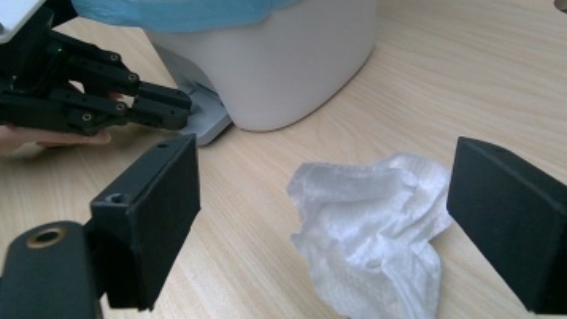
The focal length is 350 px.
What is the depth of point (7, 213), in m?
0.27
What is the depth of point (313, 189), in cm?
16.5
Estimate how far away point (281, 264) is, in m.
0.20
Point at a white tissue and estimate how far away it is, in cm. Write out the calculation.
Location: (370, 208)
Endpoints: (294, 244), (437, 234)
Size in pixels = √((437 - 294)² + (244 - 234)²) = 143 px
True size ≈ 7.8 cm
Distance from the camera = focal length × true size / size in pixels = 350 × 7.8 / 143 = 19.1 cm
